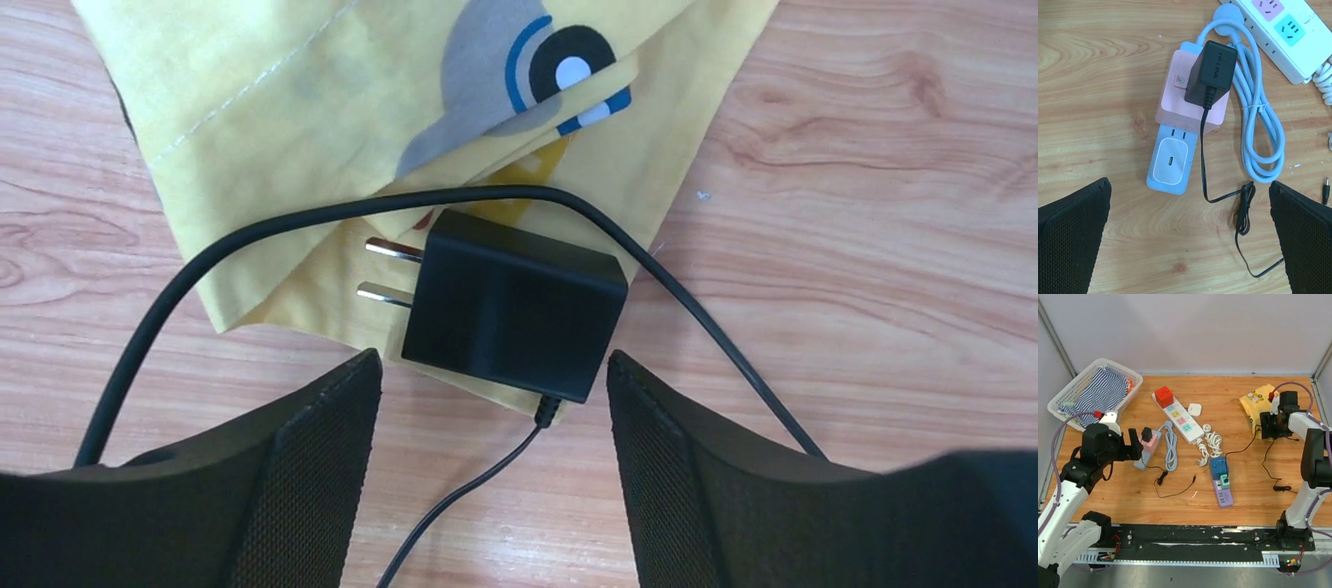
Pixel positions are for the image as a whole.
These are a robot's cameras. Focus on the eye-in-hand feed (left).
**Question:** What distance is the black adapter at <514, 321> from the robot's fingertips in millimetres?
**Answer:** 25

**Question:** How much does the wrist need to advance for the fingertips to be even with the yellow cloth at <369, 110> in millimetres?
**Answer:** 11

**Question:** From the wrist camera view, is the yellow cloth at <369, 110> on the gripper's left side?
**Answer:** Yes.

